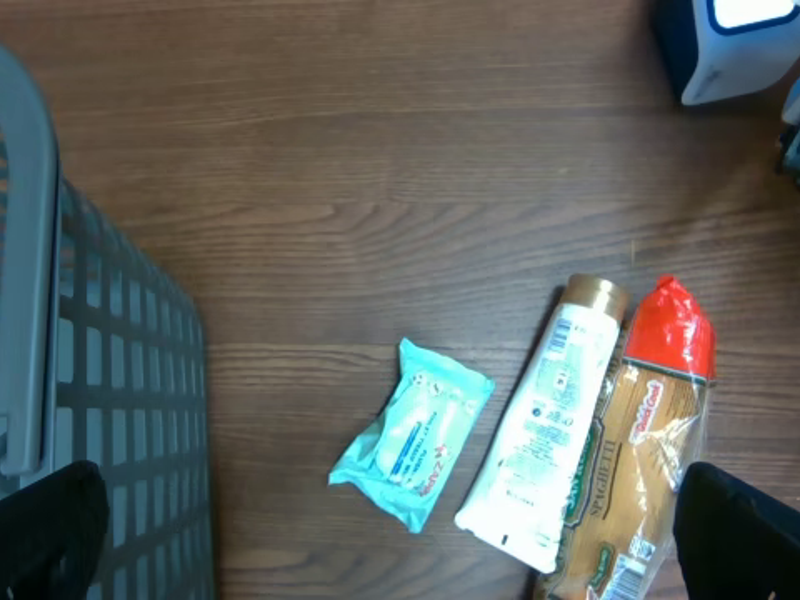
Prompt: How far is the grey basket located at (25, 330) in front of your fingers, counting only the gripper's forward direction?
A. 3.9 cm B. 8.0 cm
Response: B.

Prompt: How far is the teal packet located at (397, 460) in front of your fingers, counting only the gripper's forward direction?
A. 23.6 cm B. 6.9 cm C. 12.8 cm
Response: A.

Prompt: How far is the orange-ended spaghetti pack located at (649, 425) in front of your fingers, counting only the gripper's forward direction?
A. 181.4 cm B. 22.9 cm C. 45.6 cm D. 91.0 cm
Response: B.

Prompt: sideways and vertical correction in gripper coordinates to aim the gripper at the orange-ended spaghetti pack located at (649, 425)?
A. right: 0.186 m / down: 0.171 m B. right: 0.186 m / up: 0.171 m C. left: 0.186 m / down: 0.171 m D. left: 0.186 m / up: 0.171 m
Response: A.

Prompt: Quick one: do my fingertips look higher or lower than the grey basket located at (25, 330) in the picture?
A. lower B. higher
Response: A.

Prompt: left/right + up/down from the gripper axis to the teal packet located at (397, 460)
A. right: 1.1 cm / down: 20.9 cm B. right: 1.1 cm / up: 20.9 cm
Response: A.

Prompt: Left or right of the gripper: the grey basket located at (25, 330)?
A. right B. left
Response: B.

